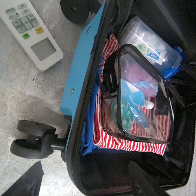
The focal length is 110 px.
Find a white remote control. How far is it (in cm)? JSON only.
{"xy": [29, 32], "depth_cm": 18.2}
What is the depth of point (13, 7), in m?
0.171
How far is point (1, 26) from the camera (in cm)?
17.7
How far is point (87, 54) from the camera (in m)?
0.142
